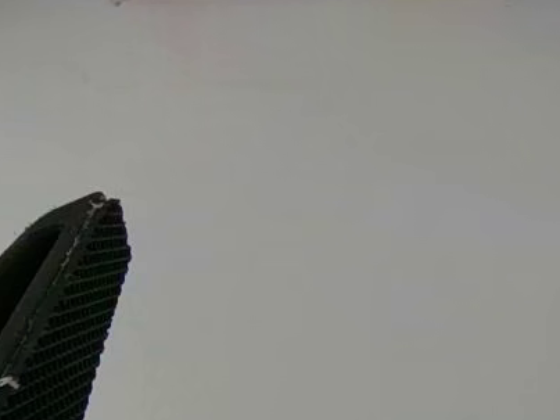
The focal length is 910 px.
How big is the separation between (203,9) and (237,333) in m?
0.28

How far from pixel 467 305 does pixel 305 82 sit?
0.18 m

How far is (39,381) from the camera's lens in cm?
9.9

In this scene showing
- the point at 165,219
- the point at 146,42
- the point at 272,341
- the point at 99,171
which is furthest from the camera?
the point at 146,42

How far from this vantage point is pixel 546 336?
0.30 metres

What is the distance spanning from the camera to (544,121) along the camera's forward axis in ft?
1.35

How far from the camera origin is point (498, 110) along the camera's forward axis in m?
0.42

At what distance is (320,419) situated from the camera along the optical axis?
280 mm

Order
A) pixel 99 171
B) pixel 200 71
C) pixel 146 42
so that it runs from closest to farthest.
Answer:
pixel 99 171, pixel 200 71, pixel 146 42

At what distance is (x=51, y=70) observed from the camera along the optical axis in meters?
0.50

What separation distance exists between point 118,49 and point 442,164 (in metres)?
0.21

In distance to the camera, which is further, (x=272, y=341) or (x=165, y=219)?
(x=165, y=219)

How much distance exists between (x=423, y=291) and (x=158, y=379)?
0.319 ft

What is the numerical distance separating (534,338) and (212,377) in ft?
0.36

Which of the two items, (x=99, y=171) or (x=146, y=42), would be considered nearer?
(x=99, y=171)

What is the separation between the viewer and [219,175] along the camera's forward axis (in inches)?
15.74

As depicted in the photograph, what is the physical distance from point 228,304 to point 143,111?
0.507ft

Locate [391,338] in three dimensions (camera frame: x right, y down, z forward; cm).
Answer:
(3.9, 4.4, 30.5)

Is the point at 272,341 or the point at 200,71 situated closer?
the point at 272,341

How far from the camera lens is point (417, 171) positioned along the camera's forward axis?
1.274ft

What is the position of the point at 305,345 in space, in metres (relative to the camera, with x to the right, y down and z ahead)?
(0.010, 0.046, 0.308)

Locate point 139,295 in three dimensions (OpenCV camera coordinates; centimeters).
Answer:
(-5.0, 3.2, 34.0)

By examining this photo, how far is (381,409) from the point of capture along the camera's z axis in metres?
0.28
